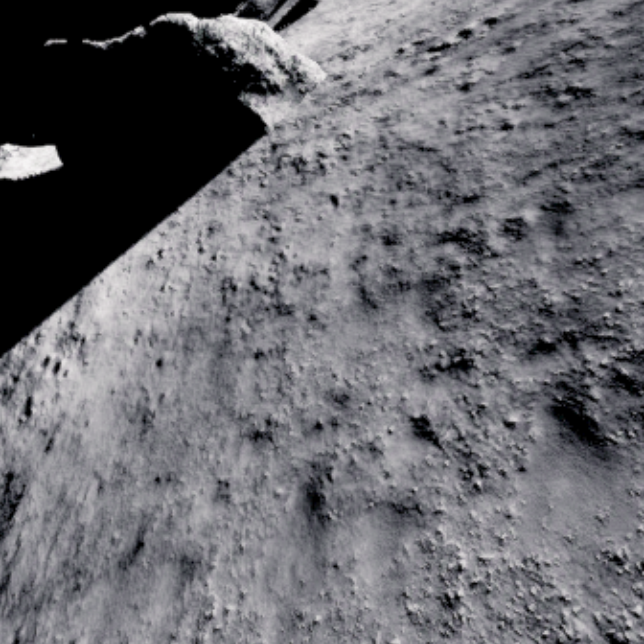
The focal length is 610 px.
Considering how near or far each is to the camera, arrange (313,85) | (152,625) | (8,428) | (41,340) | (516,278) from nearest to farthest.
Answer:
(516,278) → (152,625) → (8,428) → (41,340) → (313,85)

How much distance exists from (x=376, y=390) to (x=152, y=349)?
9115 mm

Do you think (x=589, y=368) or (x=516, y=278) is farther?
(x=516, y=278)

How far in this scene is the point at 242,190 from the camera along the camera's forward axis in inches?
860

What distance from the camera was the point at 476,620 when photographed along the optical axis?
6.43 metres

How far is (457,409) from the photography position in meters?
8.38

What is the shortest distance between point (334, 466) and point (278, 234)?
29.2ft

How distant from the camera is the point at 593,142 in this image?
9.74m

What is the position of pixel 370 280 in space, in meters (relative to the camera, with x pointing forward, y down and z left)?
(12.22, -0.87, -1.01)

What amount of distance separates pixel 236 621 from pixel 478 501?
385 cm

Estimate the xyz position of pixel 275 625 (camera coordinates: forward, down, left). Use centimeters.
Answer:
(849, 371, 49)

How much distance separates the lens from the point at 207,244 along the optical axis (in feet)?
66.3

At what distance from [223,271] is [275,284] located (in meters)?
3.27

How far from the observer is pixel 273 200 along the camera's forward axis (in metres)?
19.3

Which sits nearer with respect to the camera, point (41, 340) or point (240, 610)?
point (240, 610)

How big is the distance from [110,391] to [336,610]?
11.0 m

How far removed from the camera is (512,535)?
666 centimetres

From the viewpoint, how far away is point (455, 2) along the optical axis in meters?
21.5

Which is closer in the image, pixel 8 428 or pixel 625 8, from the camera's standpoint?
pixel 625 8

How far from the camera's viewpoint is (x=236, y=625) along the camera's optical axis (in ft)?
29.6

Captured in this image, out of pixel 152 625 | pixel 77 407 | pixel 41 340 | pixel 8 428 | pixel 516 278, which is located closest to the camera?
pixel 516 278

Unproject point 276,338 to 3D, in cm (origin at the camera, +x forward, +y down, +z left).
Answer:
(1334, 26, 85)

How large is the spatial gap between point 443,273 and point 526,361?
304 centimetres
